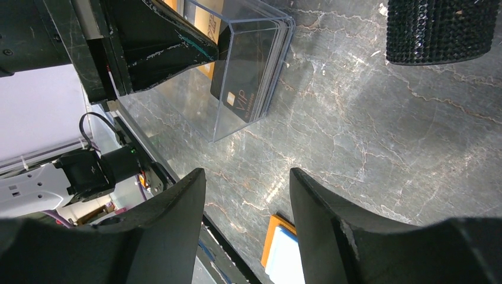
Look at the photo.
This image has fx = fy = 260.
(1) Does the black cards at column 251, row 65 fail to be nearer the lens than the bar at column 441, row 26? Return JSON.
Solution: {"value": "yes"}
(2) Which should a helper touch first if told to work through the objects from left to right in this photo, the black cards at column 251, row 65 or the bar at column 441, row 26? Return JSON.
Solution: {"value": "the black cards"}
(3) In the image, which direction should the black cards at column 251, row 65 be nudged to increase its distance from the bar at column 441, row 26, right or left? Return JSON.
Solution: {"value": "left"}
